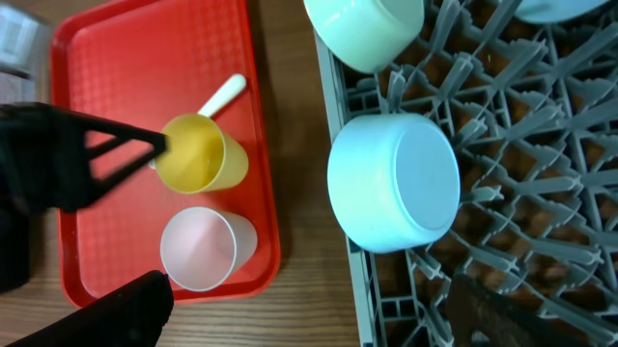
Report the depth value at the spot at pixel (58,125).
A: 98mm B: 24mm C: 48mm D: 199mm
=> D
Tell me the distance between the camera and the spot at pixel (129,299).
A: 44mm B: 74mm C: 26mm
=> B
How far is the spot at pixel (187,172) from me, looking through this camera?
A: 336mm B: 479mm C: 235mm
=> A
How far away from the viewer does the spot at pixel (208,279) sit?
A: 68mm B: 143mm C: 630mm D: 300mm
=> D
The spot at pixel (598,49) — depth?
A: 80mm B: 250mm C: 440mm D: 141mm
=> B
